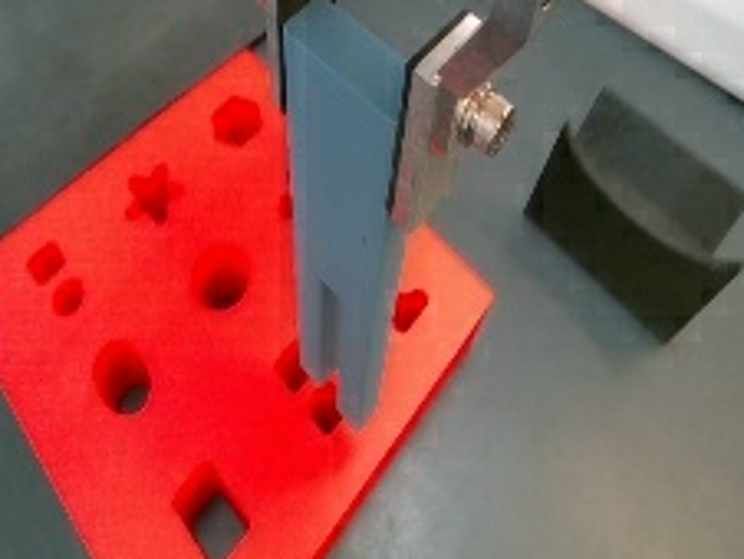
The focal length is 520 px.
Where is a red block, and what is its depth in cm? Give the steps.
Pixel: (136, 330)
Opposite edges: (46, 206), (355, 506)
Size in pixels = √((355 − 46)² + (506 − 206)²) = 431 px
Real size ≈ 23.3 cm
Depth = focal length × real size ÷ size in pixels = 520 × 23.3 ÷ 431 = 28.1 cm
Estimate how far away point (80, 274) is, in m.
0.305
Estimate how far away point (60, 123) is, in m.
0.382
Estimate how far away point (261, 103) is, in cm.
37.0
